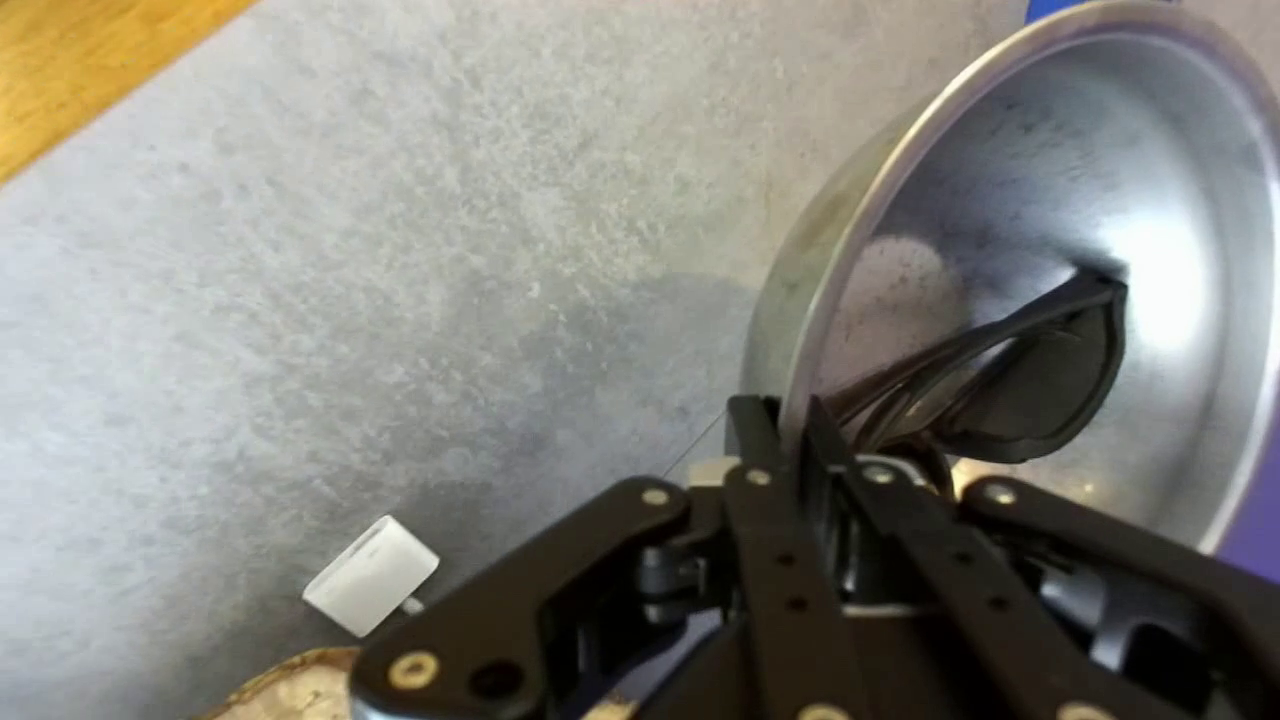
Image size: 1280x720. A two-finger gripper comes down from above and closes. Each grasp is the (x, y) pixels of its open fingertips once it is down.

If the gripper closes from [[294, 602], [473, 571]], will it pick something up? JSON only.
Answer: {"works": false, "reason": "slips"}

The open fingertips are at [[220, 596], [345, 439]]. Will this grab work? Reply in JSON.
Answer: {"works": false, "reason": "misses"}

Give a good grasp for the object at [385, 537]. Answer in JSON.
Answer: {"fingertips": [[307, 674], [442, 477]]}

